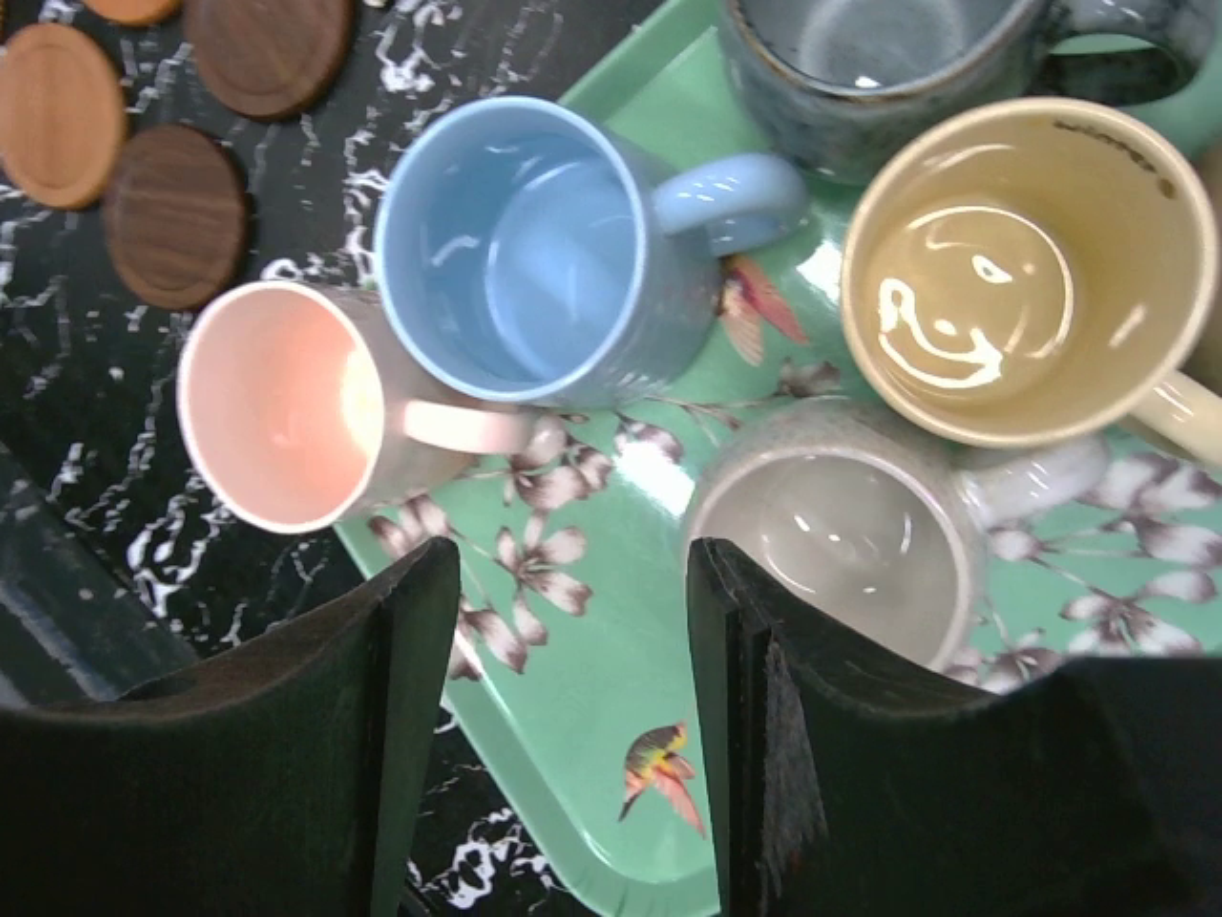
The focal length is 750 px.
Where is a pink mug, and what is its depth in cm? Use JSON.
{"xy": [289, 402], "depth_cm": 30.8}
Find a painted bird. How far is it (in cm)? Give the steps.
Position in the image: (659, 767)
Edge pixels: (625, 772), (692, 778)
Span in pixels = √((692 − 625)² + (778 − 772)²) = 67 px
True span ≈ 3.0 cm
Distance = focal length × true span ÷ span in pixels = 750 × 3.0 ÷ 67 = 33.6 cm
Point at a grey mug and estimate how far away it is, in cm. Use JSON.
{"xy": [860, 46], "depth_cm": 25.8}
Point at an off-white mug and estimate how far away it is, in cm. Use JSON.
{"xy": [841, 545], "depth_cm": 28.7}
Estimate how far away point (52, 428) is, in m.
0.42
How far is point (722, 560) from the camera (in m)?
0.13
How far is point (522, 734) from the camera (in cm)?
35.0
